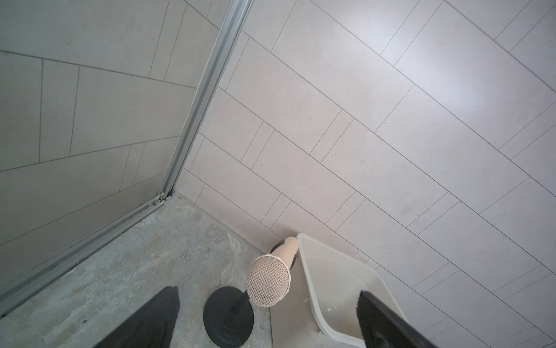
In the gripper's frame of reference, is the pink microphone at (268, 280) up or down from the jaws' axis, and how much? Move 0.084 metres down.
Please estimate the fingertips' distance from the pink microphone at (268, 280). Close to 0.111 metres.
